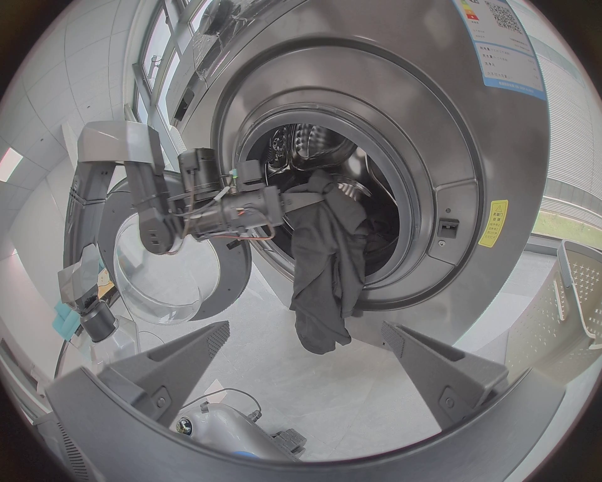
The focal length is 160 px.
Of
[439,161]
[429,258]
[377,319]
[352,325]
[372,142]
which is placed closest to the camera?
[439,161]

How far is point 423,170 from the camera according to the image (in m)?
0.123

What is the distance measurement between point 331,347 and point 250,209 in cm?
32.3

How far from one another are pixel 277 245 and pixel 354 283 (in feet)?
0.664

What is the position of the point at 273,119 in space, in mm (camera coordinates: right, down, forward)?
(-34, -149, 172)

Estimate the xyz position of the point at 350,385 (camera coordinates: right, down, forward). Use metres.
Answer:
(0.145, 0.430, 0.371)

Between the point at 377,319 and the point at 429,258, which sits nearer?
the point at 429,258

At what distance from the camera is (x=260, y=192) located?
0.202 meters

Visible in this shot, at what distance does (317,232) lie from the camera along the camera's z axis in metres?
0.246

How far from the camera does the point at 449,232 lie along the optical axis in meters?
0.139

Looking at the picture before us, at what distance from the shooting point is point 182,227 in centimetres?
19.2

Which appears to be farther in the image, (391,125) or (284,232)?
(284,232)

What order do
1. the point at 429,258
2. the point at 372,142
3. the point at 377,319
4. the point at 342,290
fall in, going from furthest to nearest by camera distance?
the point at 377,319, the point at 342,290, the point at 429,258, the point at 372,142

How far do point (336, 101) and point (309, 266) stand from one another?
219 millimetres

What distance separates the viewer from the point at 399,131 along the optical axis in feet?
0.374

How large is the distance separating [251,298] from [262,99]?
2.711 ft

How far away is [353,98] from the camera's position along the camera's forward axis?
115 mm

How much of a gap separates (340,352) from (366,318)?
0.719 feet

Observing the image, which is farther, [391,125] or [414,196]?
[414,196]

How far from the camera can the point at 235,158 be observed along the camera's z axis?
257mm

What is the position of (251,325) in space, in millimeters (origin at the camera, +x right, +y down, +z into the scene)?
(-225, 380, 666)

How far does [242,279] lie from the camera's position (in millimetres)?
426

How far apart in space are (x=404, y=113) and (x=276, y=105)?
0.138 meters
